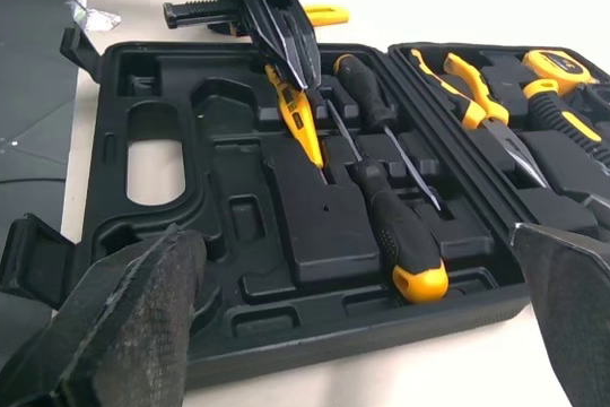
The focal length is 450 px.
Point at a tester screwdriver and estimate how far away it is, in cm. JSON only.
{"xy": [297, 130], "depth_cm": 26.5}
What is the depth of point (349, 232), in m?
0.21
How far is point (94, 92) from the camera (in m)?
0.29
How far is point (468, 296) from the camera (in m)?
0.18
